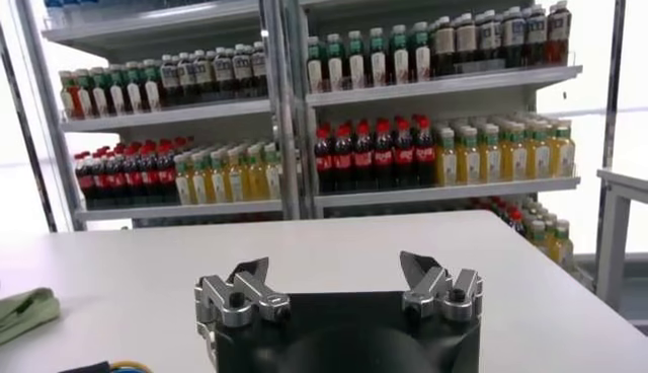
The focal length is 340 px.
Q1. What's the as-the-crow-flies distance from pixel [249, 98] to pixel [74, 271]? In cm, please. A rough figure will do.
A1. Looks like 81 cm.

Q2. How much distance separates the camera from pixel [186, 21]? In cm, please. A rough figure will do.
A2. Estimated at 119 cm.

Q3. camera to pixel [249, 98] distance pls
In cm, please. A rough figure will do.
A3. 123 cm from the camera.

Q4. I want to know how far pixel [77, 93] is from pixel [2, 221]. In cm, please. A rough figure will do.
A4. My estimate is 165 cm.

